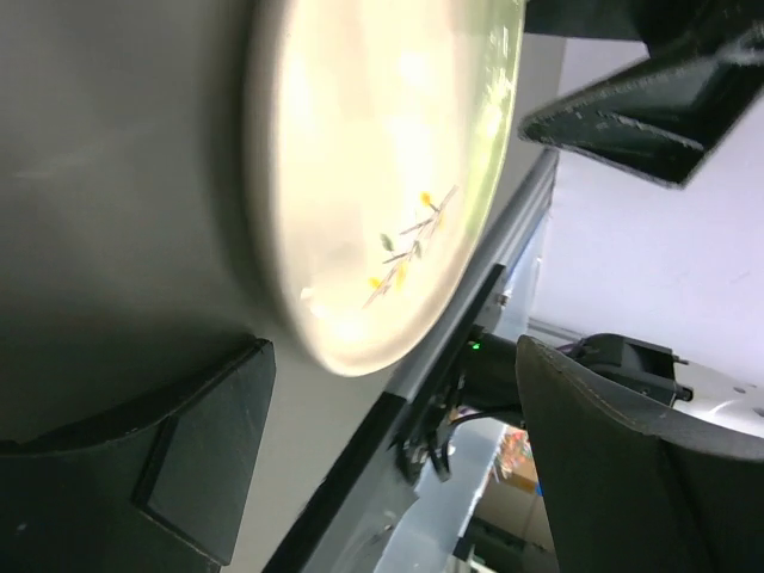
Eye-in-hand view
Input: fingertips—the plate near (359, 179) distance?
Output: 62 mm.
